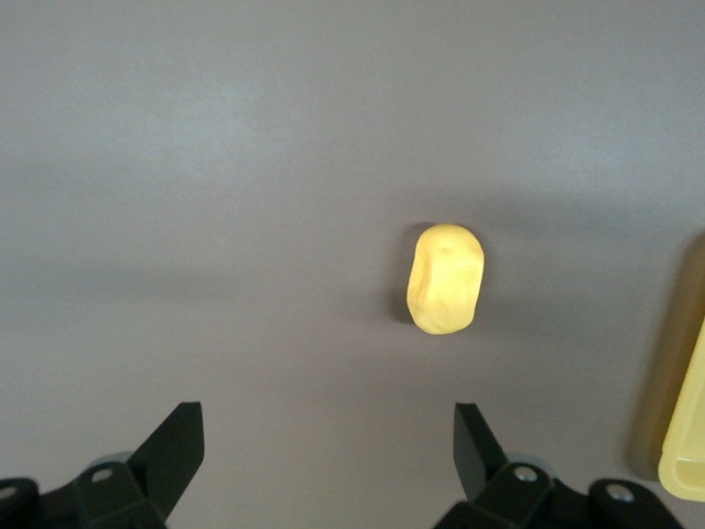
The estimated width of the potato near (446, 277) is 5.6 cm.
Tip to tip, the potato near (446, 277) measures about 8.8 cm.
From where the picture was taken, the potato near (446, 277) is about 32.4 cm away.
